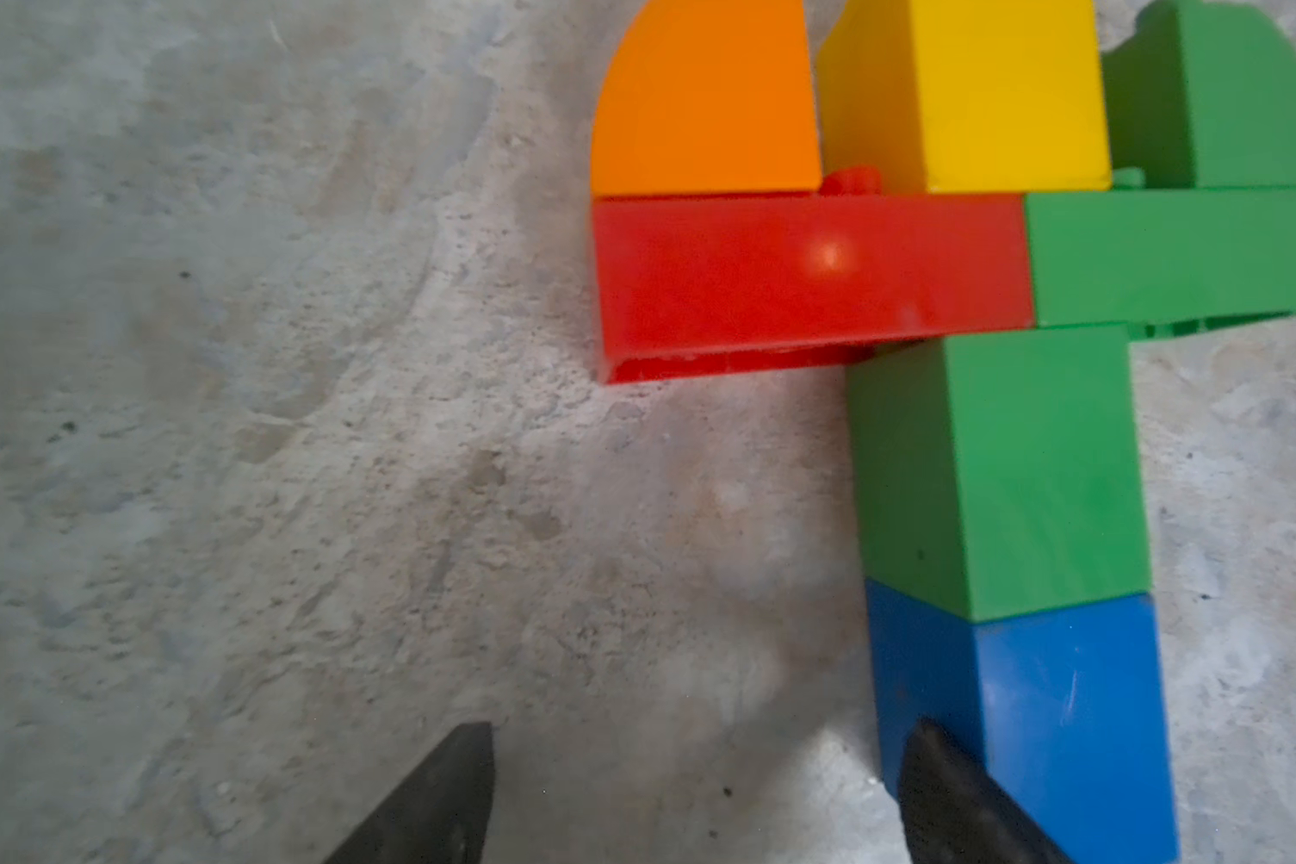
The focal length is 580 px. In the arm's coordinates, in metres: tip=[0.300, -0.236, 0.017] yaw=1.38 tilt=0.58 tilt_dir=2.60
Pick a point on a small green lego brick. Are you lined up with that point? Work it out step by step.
Small green lego brick: at (988, 421)
Going straight down, the gripper lands at: (689, 725)
Offset right in the image: about 0.039 m
Offset up in the image: about 0.048 m
Image right, in the arm's axes = (cos(yaw), sin(yaw)) = (cos(1.38), sin(1.38)) = (0.190, 0.982)
Image up, in the arm's axes = (-sin(yaw), cos(yaw)) = (-0.982, 0.190)
Move = offset right * image right + offset up * image up = 0.039 * (0.190, 0.982) + 0.048 * (-0.982, 0.190) = (-0.040, 0.047) m
Target = tip + move = (0.300, -0.236) + (-0.040, 0.047) = (0.260, -0.189) m
Length of the move = sqrt((-0.040)^2 + 0.047^2) = 0.062 m
Lined up (within 0.02 m)? 0.062 >= 0.02, so no
